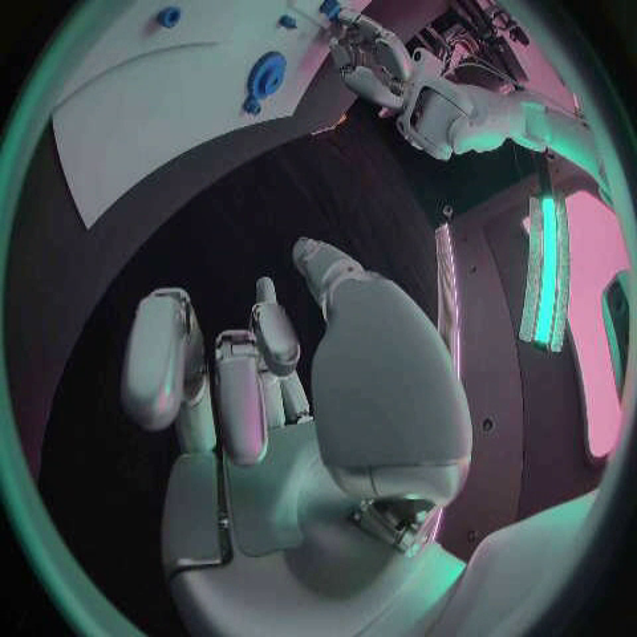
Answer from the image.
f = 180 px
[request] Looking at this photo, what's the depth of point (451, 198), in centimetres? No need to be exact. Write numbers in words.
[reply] two hundred three centimetres
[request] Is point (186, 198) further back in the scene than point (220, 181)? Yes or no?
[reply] no
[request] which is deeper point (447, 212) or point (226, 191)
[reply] point (447, 212)
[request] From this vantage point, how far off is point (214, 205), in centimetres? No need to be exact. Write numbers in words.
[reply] twenty-seven centimetres
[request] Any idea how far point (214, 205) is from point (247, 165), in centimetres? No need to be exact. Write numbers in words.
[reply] twelve centimetres
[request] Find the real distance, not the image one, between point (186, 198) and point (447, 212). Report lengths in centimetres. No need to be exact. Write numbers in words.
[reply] three hundred twenty-seven centimetres
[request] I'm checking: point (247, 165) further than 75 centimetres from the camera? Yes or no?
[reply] no
